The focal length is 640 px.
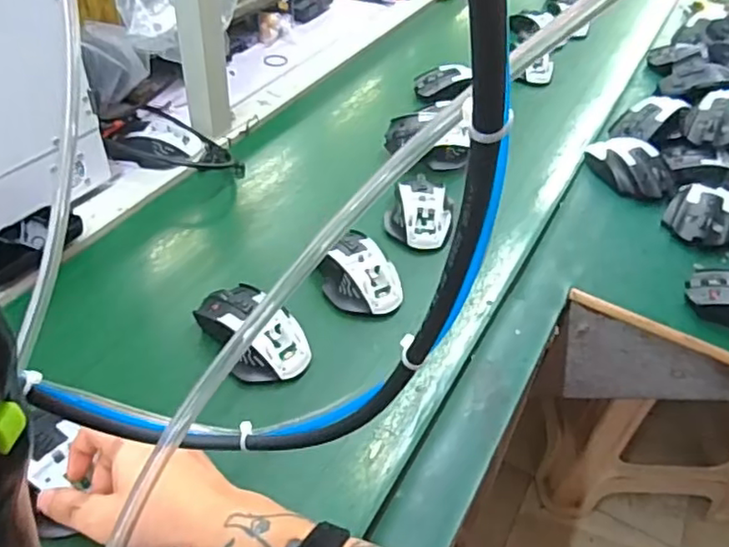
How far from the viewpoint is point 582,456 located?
3.997 feet

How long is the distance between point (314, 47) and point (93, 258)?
0.570m

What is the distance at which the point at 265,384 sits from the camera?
0.553 metres

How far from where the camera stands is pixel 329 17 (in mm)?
1135

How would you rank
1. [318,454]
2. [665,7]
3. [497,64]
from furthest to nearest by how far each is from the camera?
[665,7] → [318,454] → [497,64]

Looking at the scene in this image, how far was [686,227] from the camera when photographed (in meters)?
0.717

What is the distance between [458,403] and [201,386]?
0.328 metres

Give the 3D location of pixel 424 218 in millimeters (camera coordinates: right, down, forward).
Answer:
(65, -60, 699)

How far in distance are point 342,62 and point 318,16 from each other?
15.8 centimetres

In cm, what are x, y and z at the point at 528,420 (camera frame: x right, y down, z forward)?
(34.9, 31.3, 135.4)

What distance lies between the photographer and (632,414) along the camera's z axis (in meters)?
1.118

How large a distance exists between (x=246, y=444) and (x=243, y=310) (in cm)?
24.2

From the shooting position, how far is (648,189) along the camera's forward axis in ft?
2.517

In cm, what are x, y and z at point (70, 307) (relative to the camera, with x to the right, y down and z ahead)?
(-26.8, 3.1, 57.9)

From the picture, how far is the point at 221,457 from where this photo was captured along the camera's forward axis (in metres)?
0.487

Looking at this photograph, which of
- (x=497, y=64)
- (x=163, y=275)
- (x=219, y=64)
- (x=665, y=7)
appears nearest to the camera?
(x=497, y=64)

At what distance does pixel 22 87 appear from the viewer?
60.1 centimetres

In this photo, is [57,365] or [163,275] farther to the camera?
[163,275]

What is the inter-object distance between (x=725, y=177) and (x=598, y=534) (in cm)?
79.0

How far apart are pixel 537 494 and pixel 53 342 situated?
108.1 centimetres

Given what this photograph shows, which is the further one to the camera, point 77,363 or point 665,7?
point 665,7

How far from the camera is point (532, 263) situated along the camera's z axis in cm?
68.7

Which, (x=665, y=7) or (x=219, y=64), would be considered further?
(x=665, y=7)
